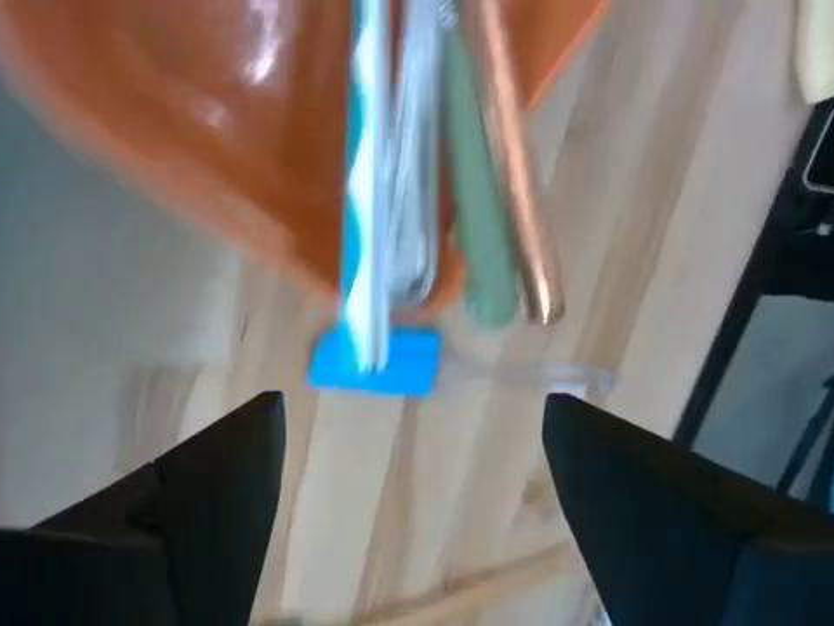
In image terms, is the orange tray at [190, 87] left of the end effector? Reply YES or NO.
YES.

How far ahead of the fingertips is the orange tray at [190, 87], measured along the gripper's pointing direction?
The orange tray at [190, 87]: 11.8 cm.

